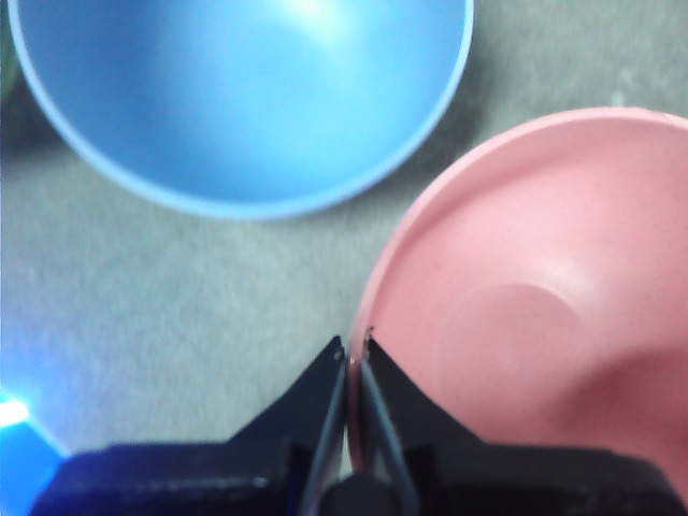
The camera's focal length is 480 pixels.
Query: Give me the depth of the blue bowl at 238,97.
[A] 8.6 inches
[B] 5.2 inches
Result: [A] 8.6 inches
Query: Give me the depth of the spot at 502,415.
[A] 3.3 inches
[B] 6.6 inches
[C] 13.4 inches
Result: [B] 6.6 inches
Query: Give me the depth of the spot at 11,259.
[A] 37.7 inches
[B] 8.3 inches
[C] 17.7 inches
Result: [B] 8.3 inches
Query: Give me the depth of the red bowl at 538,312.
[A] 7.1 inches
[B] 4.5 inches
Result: [A] 7.1 inches
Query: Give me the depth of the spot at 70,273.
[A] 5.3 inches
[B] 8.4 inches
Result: [B] 8.4 inches
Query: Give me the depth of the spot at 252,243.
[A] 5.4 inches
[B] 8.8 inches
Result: [B] 8.8 inches
